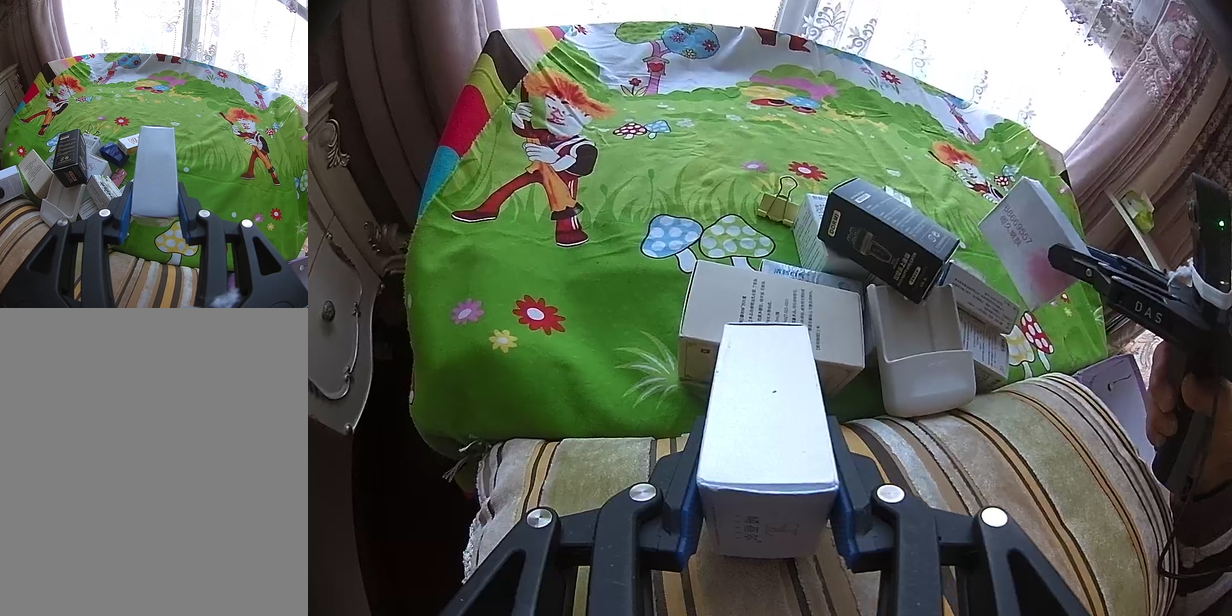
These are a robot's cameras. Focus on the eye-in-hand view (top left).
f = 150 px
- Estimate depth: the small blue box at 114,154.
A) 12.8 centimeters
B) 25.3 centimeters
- B
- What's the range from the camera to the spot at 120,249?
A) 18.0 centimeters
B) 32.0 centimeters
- A
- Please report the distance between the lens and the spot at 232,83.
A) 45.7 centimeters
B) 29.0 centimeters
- A
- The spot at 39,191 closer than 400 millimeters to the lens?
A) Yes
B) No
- A
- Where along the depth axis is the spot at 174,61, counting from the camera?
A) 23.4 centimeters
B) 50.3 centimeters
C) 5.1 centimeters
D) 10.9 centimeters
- B
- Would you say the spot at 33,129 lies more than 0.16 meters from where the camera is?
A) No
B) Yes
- B
